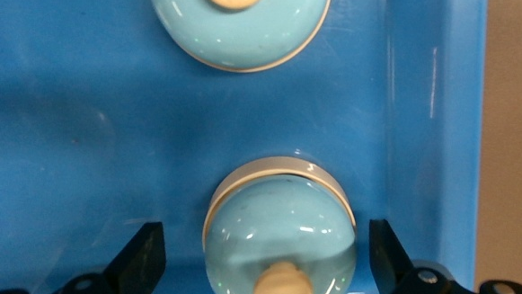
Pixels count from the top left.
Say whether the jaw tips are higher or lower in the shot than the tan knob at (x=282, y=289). higher
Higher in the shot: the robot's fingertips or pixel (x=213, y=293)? the robot's fingertips
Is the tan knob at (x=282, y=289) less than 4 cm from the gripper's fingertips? no
